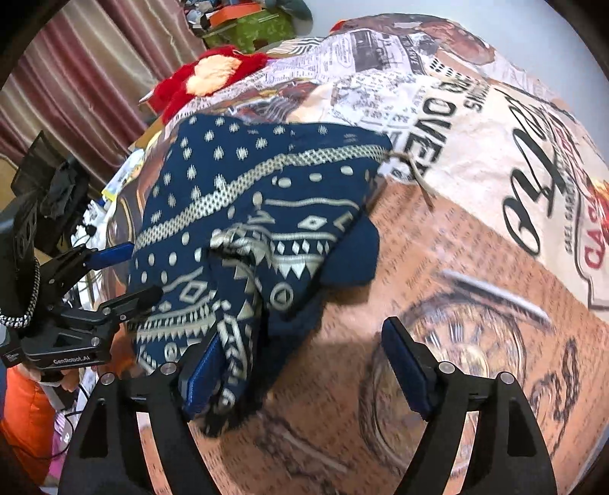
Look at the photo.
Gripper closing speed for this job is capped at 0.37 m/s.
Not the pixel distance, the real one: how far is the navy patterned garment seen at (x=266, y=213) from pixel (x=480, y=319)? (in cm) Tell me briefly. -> Roughly 16.8 centimeters.
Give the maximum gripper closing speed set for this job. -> 0.37 m/s
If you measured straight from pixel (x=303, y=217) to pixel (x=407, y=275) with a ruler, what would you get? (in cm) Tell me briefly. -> I get 9.5 centimeters.
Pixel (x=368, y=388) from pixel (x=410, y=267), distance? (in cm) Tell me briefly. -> 9.6 centimeters or so.
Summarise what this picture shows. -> Black gripper jaws with blue pads are around a navy and white patterned garment lying on a bed with a newspaper-style printed cover, with a curtain and assorted items in the background.
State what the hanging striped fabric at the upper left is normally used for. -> Covering a window or doorway
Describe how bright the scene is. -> Brightly and clearly lit
